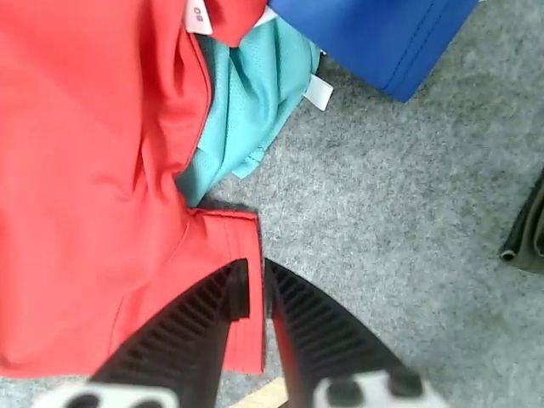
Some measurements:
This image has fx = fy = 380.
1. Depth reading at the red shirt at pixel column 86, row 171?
17.5 cm.
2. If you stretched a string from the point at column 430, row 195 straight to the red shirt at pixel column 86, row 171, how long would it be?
17.4 cm.
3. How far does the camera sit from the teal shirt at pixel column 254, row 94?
17.2 cm.
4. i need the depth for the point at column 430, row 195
20.9 cm.
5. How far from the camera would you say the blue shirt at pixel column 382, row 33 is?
16.7 cm.
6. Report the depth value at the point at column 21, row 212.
18.7 cm.
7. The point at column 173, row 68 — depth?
14.6 cm.
